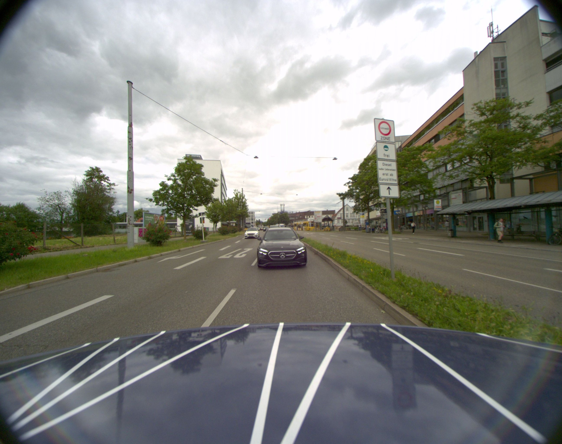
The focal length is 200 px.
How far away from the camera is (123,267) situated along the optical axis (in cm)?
887

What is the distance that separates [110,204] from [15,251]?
47851 mm

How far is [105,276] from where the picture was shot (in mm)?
7543

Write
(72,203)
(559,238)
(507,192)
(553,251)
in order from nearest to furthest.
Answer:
(553,251)
(559,238)
(507,192)
(72,203)

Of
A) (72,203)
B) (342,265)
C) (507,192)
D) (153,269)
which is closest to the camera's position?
(342,265)

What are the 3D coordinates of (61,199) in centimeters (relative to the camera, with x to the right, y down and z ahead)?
(-3908, -433, 3492)

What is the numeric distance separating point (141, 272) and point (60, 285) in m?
2.21

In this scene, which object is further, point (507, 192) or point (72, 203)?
point (72, 203)

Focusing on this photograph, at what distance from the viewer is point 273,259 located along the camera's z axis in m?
6.85

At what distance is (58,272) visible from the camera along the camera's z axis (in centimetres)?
700

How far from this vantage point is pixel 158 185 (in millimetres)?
16931

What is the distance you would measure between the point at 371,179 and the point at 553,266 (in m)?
25.3

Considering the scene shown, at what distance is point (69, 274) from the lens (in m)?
7.04

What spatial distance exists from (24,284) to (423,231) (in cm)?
4206

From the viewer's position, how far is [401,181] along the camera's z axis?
2603cm

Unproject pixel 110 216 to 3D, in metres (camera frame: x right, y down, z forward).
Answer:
(-38.43, -1.62, 44.18)

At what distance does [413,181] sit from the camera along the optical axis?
26.1m

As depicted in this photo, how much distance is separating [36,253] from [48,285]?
1990mm

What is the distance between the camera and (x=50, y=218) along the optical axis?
114 ft

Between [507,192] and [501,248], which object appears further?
[507,192]

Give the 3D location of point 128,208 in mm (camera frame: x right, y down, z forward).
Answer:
(-9976, -1037, 12819)

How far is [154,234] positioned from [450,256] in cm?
1916

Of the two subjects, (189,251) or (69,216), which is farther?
(69,216)
